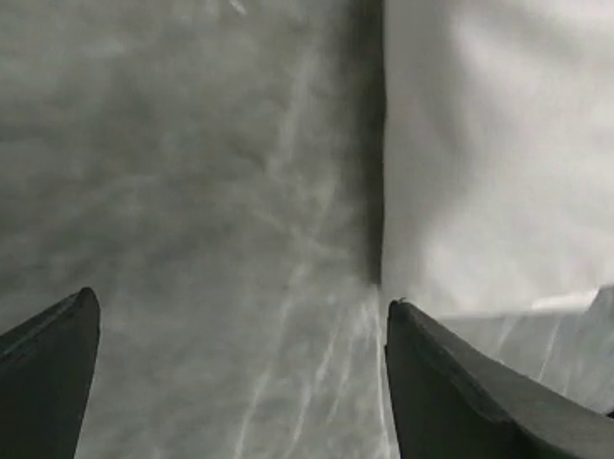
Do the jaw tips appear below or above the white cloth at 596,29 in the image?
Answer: Below.
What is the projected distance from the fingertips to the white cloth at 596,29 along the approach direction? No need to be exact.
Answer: 0.05 m.
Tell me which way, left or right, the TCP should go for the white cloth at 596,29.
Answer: Right.
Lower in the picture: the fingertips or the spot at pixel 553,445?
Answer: The spot at pixel 553,445.
